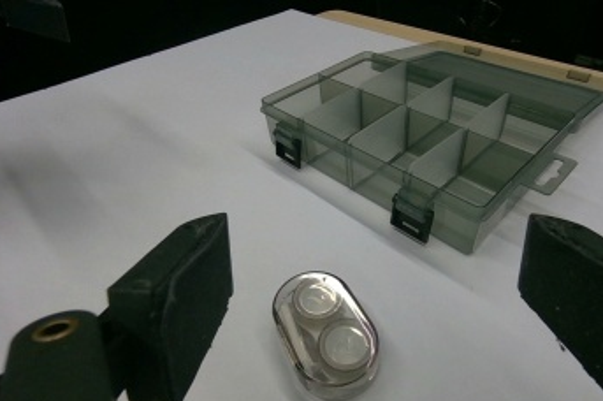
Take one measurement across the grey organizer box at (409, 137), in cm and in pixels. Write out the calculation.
Physical size ≈ 22.0 cm
Opposite edges: (262, 104), (568, 173)
Apparent size = sqrt((568 - 262)^2 + (173 - 104)^2) = 314 px
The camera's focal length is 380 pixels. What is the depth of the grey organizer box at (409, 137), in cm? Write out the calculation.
Depth = focal length * physical size / apparent size = 380 * 22.0 / 314 = 26.6 cm
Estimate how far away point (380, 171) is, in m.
0.239
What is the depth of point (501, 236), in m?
0.239
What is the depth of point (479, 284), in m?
0.214
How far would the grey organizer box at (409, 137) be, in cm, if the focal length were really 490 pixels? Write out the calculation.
Depth = focal length * physical size / apparent size = 490 * 22.0 / 314 = 34.3 cm
